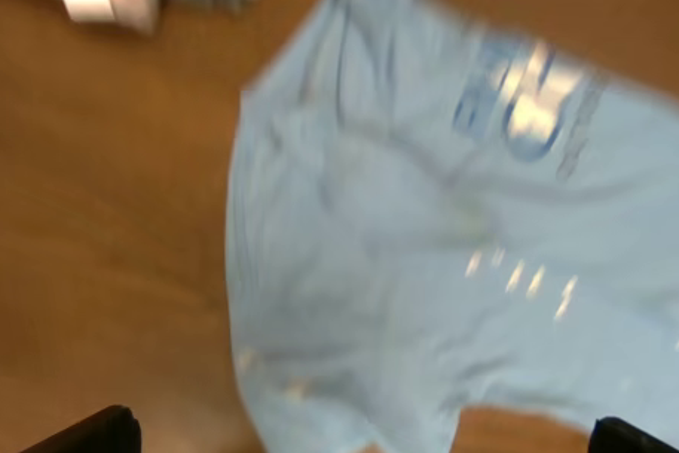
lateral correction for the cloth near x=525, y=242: Right 14 cm
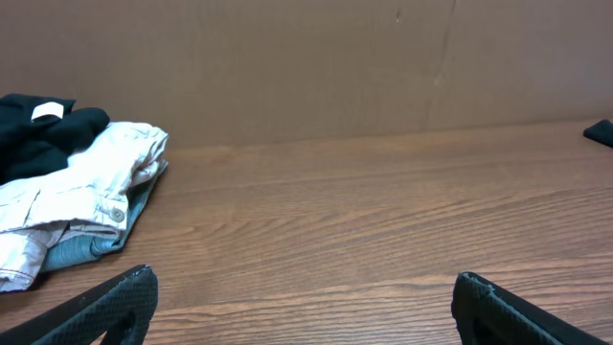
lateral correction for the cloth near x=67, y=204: Left 24 cm
